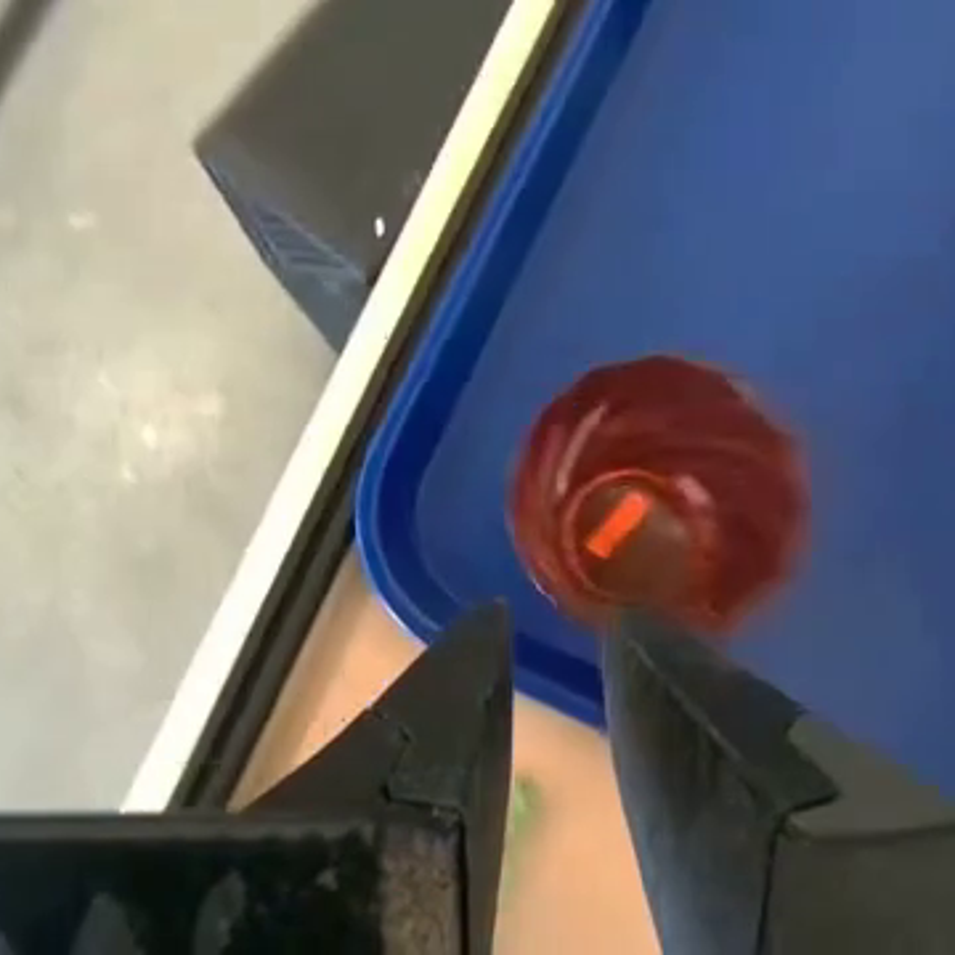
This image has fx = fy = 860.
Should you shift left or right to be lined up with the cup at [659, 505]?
right
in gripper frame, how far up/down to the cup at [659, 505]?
down: 40 mm
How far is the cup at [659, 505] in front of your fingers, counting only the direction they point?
151 mm
